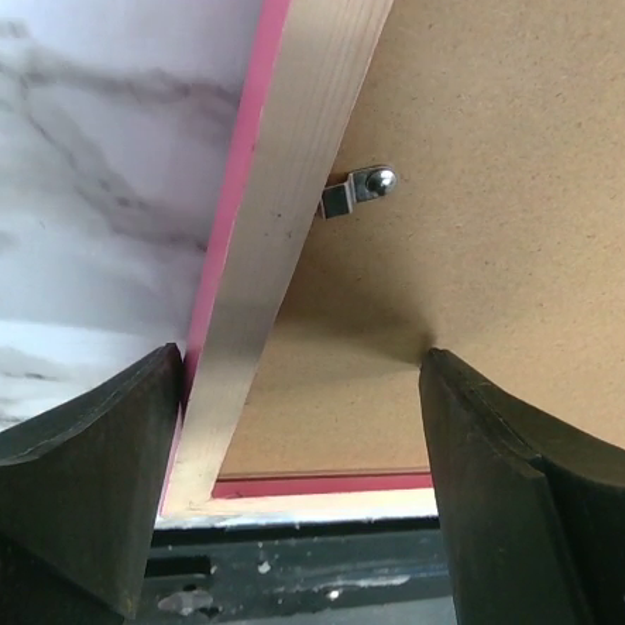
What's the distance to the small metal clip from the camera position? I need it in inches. 4.6 inches
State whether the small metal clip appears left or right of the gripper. right
